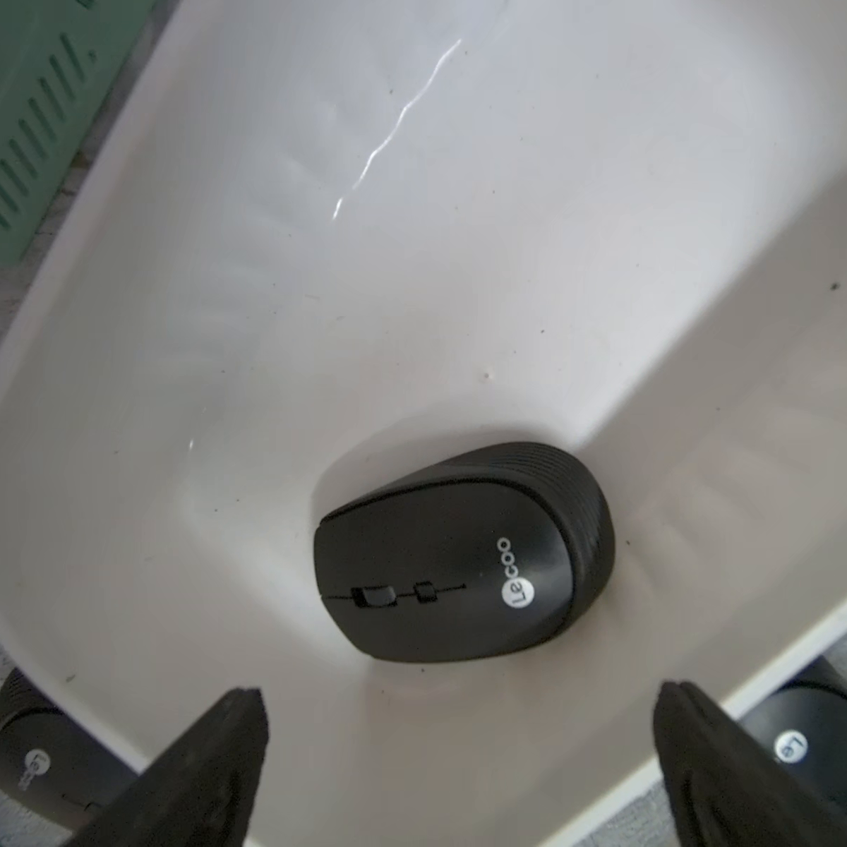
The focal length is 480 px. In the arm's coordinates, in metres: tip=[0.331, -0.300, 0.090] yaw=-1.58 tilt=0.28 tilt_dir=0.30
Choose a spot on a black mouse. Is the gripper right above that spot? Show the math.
Black mouse: pixel (465, 560)
Going straight down, the gripper lands at: (473, 589)
Offset right in the picture ≈ -0.003 m
Offset up in the picture ≈ 0.008 m
Picture right, in the arm's axes = (cos(yaw), sin(yaw)) = (cos(-1.58), sin(-1.58)) = (-0.009, -1.000)
Picture up, in the arm's axes = (-sin(yaw), cos(yaw)) = (1.000, -0.009)
Move = offset right × picture right + offset up × picture up = -0.003 × (-0.009, -1.000) + 0.008 × (1.000, -0.009) = (0.008, 0.003) m
Target = tip + move = (0.331, -0.300) + (0.008, 0.003) = (0.339, -0.297) m
Length of the move = √(0.008² + 0.003²) = 0.009 m
Lined up (within 0.02 m)? 0.009 < 0.02, so yes
